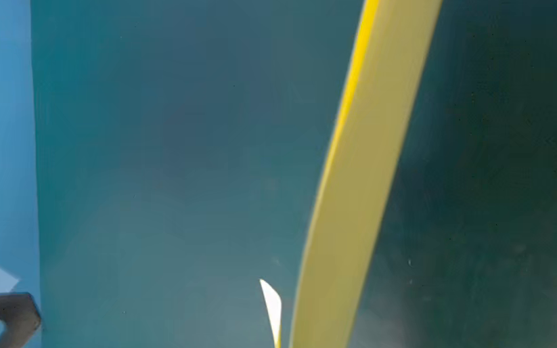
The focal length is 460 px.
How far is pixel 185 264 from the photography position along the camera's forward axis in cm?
32.8

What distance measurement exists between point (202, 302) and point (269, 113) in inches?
5.39

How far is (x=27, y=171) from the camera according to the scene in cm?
63.6

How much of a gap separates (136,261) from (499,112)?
315mm

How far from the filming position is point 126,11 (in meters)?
0.384

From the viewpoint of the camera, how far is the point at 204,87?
30.1cm

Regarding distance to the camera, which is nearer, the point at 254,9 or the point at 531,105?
the point at 531,105

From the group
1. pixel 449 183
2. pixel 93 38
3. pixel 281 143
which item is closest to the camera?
pixel 449 183

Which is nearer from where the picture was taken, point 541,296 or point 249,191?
point 541,296

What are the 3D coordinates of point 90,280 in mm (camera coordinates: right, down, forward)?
(-195, 101, 472)

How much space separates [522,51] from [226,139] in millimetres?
175

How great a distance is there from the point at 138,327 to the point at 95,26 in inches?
10.53

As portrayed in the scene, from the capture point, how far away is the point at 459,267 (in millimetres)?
176

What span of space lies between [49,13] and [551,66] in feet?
1.838

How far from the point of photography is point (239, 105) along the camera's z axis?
27.4 centimetres

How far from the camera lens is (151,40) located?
35.2 centimetres

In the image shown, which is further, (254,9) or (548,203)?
(254,9)

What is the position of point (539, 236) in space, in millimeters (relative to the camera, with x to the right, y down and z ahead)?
(88, 19, 155)

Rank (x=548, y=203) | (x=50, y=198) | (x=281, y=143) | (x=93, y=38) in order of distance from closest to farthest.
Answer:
(x=548, y=203), (x=281, y=143), (x=93, y=38), (x=50, y=198)

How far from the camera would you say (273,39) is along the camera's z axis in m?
0.247

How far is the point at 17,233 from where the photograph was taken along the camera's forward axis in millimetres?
633

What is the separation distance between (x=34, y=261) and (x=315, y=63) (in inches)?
22.70

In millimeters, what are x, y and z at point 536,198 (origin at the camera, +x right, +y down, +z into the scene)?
(87, 7, 155)
